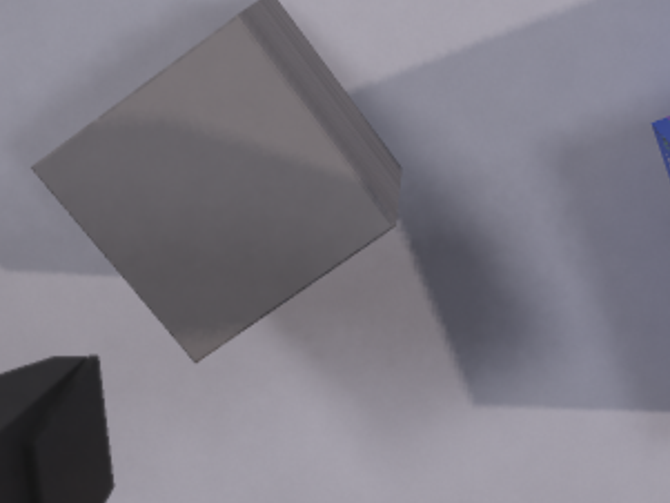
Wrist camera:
Operator: Depth of the spot at pixel (132, 5) from the viewer?
Options: 8.4 centimeters | 13.4 centimeters | 21.6 centimeters
Robot: 21.6 centimeters
Operator: Depth of the spot at pixel (611, 18) from the viewer?
Options: 11.1 centimeters | 20.9 centimeters | 39.4 centimeters
Robot: 20.9 centimeters
Operator: Depth of the cube @ (228, 179) from the viewer?
Options: 8.5 centimeters | 18.2 centimeters | 4.0 centimeters | 38.9 centimeters
Robot: 18.2 centimeters
Operator: Depth of the spot at pixel (270, 90) from the viewer?
Options: 12.0 centimeters | 17.7 centimeters
Robot: 17.7 centimeters
Operator: Depth of the spot at pixel (582, 450) from the viewer?
Options: 23.6 centimeters | 48.5 centimeters
Robot: 23.6 centimeters
Operator: Depth of the spot at pixel (484, 448) from the viewer?
Options: 6.3 centimeters | 12.3 centimeters | 23.8 centimeters
Robot: 23.8 centimeters
Operator: Which sits further from the lens, the spot at pixel (286, 488) or the spot at pixel (301, 265)?
Options: the spot at pixel (301, 265) | the spot at pixel (286, 488)
Robot: the spot at pixel (286, 488)
